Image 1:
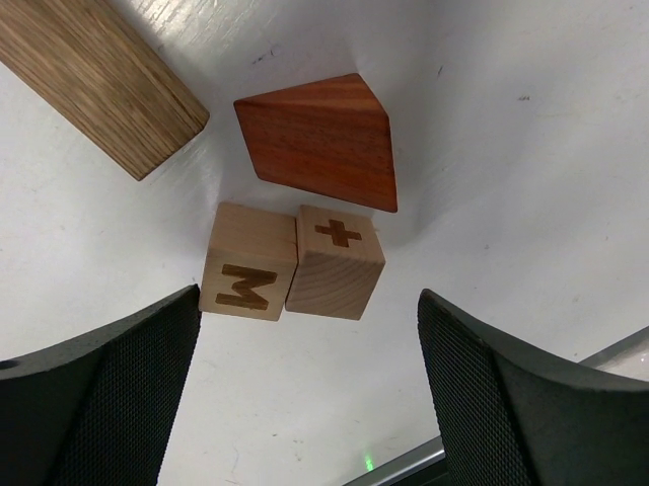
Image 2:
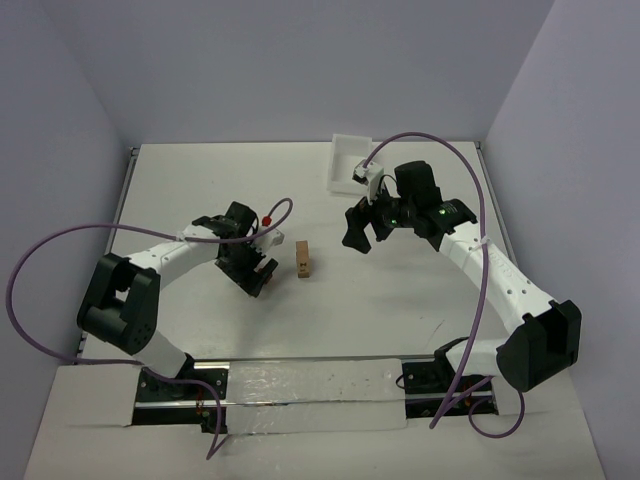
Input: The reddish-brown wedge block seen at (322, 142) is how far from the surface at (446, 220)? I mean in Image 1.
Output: Estimated: 75 mm.
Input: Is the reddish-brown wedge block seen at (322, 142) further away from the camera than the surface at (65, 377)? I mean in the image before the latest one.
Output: Yes.
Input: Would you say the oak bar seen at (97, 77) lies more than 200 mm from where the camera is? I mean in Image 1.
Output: No.
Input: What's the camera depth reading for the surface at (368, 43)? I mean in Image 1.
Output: That's 122 mm.
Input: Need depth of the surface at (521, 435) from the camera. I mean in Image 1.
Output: Approximately 67 mm.
